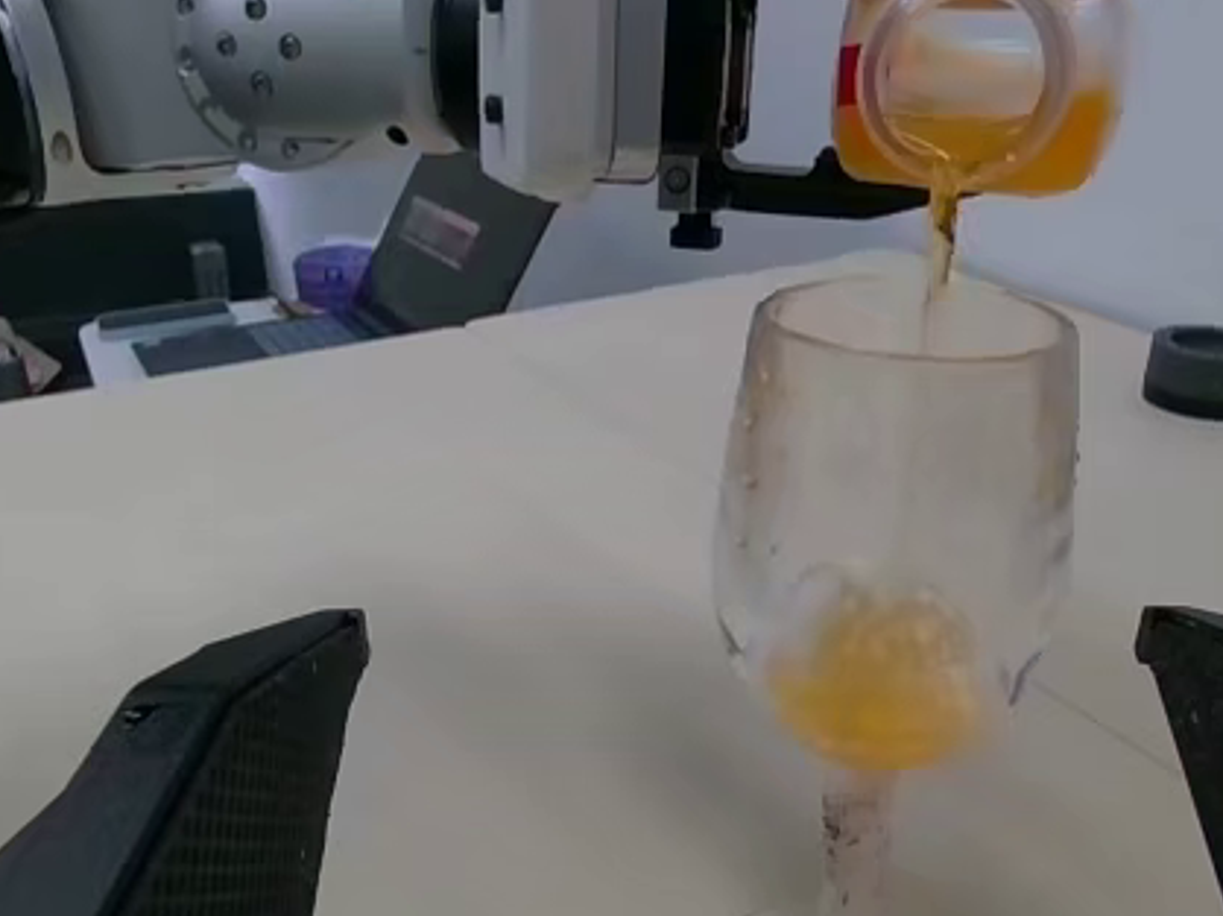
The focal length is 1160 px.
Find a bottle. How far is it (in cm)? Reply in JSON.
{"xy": [981, 65], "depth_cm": 21.9}
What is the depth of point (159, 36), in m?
0.283
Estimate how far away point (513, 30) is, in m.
0.240
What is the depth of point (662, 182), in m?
0.268
